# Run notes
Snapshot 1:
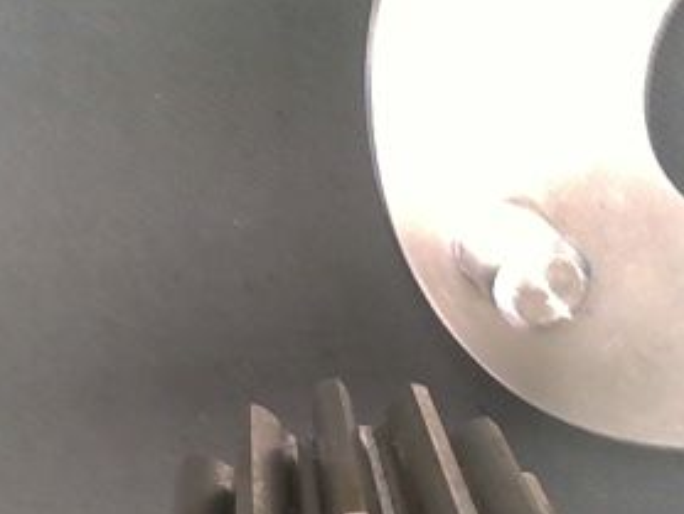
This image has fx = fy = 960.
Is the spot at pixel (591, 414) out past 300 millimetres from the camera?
no
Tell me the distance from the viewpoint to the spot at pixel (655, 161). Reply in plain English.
Along the camera's viewing axis, the spot at pixel (655, 161) is 168 millimetres out.
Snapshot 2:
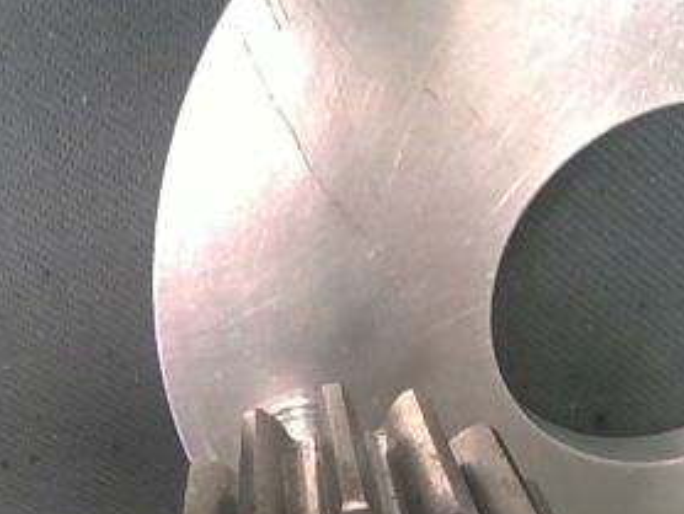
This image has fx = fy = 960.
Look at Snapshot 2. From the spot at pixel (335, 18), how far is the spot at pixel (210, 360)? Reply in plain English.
The spot at pixel (335, 18) and the spot at pixel (210, 360) sit about 45 millimetres from each other.
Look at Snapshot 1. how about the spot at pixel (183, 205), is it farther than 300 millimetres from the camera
no
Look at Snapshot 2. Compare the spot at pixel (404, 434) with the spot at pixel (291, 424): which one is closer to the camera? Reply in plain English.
For the spot at pixel (404, 434) versus the spot at pixel (291, 424), closer to the camera is the spot at pixel (404, 434).
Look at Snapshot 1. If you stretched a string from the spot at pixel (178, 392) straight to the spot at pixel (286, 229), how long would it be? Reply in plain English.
The vector from the spot at pixel (178, 392) to the spot at pixel (286, 229) has a length of 37 millimetres.
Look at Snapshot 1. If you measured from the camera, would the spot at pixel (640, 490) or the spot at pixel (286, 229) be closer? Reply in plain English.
The spot at pixel (640, 490) and the spot at pixel (286, 229) differ in depth, and the closer of them is the spot at pixel (286, 229).
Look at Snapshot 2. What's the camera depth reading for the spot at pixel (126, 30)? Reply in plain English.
From where the picture was taken, the spot at pixel (126, 30) is about 118 millimetres away.
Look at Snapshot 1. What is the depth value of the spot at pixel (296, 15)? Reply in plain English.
By my estimate, the spot at pixel (296, 15) is 160 millimetres from the camera.
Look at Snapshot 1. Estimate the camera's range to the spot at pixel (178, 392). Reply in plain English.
The z-distance from the camera to the spot at pixel (178, 392) is 176 millimetres.
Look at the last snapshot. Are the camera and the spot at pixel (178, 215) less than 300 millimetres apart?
yes
